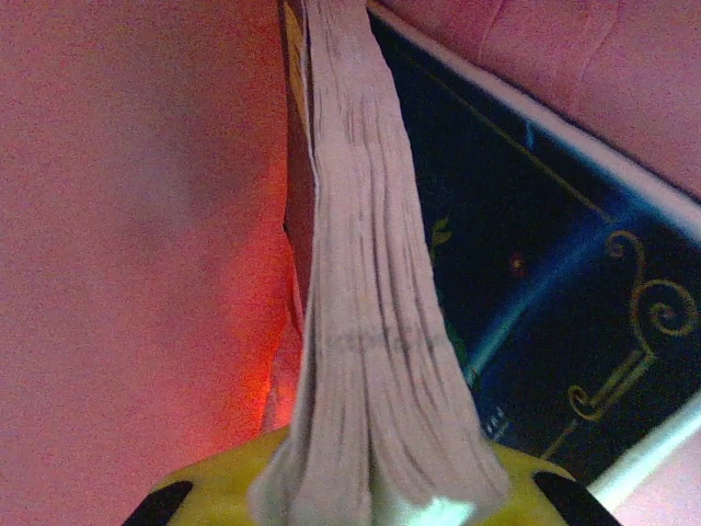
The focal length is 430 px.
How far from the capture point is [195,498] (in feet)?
0.197

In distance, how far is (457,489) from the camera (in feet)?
0.195

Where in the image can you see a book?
(362, 285)
